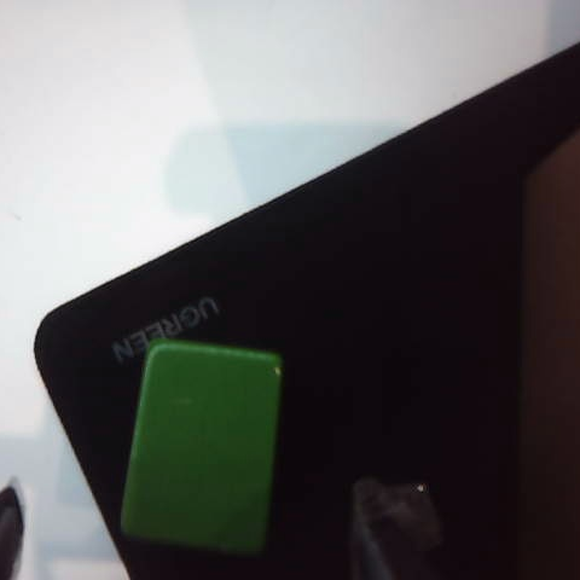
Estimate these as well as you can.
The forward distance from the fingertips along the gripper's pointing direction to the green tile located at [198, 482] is 23 millimeters.
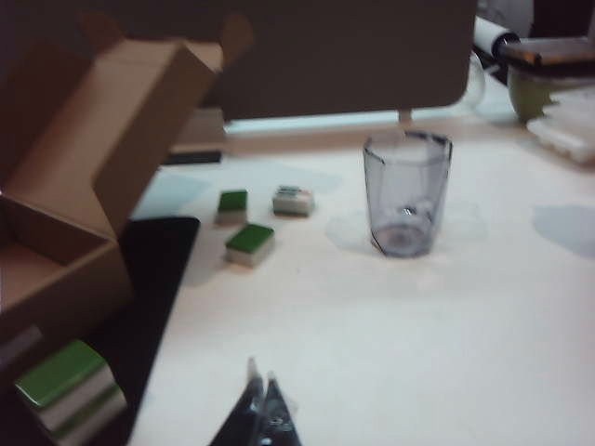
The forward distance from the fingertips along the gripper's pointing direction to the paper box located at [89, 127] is 361 millimeters.
